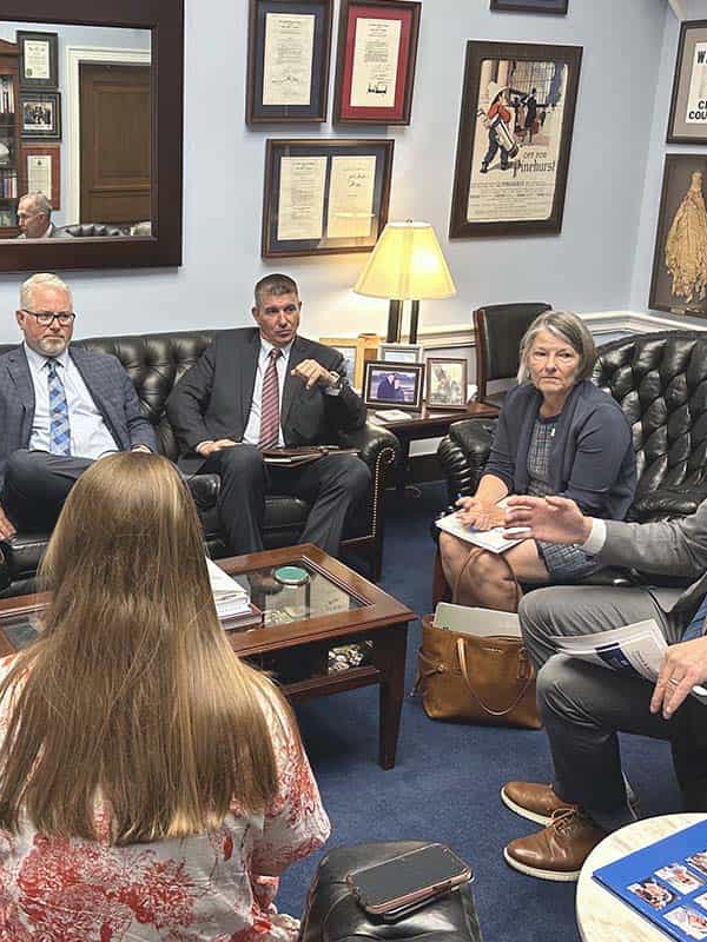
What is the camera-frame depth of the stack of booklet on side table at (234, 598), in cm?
270.9
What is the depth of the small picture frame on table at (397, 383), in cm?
442.2
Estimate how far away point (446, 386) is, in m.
4.547
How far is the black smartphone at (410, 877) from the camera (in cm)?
150.1
